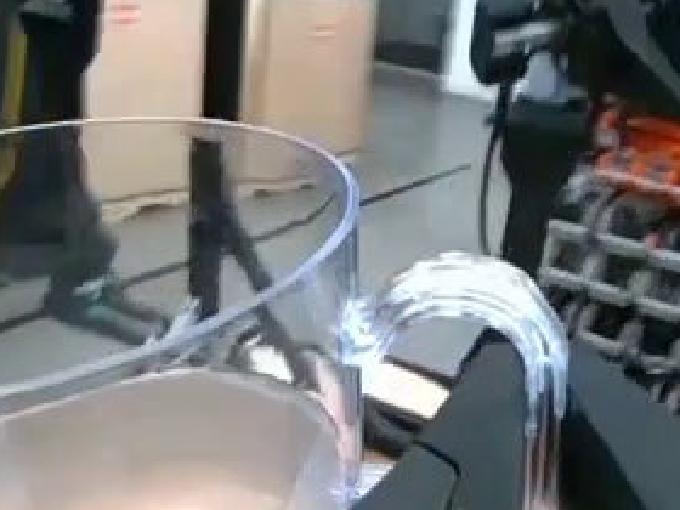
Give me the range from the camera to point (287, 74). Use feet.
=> Roughly 14.3 feet.
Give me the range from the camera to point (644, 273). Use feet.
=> Roughly 7.5 feet.
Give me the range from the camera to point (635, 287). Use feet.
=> Roughly 7.5 feet.
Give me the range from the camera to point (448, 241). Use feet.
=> Roughly 12.8 feet.
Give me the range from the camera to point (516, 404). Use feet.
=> Roughly 0.3 feet.
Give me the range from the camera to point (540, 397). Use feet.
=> Roughly 0.3 feet.
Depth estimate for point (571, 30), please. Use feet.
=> Roughly 1.3 feet.
